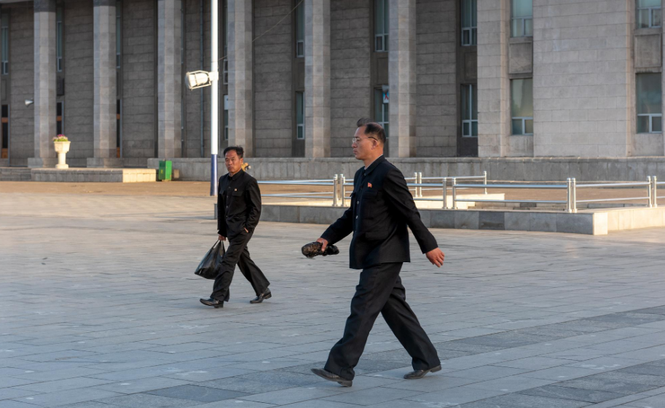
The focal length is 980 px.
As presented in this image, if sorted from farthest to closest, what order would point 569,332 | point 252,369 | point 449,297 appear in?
point 449,297 → point 569,332 → point 252,369

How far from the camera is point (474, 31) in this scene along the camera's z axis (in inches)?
1708

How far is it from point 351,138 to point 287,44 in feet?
20.8

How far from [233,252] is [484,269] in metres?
4.39

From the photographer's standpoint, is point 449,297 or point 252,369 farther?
point 449,297

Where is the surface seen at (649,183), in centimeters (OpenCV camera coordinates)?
(673, -44, 2075)

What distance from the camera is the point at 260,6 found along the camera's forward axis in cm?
5031

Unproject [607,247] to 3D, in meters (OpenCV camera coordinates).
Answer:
(4.62, 0.73, 16.42)

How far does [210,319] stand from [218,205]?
1.54m

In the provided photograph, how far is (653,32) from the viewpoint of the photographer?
35.2m

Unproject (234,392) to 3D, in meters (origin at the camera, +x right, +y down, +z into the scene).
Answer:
(-0.64, 1.22, 6.33)

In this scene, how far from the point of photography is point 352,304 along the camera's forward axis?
670 cm

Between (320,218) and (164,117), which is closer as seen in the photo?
(320,218)

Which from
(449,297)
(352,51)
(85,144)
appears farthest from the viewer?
(85,144)

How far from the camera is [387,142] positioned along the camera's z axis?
149ft

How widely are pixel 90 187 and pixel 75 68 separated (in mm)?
18384

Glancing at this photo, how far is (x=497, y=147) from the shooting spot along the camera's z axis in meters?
38.9

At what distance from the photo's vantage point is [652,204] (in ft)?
69.6

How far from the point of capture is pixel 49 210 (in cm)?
2764

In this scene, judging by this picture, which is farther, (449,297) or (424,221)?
(424,221)

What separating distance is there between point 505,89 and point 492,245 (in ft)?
74.2

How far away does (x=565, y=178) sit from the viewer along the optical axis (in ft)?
119

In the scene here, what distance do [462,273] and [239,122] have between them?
35682 millimetres
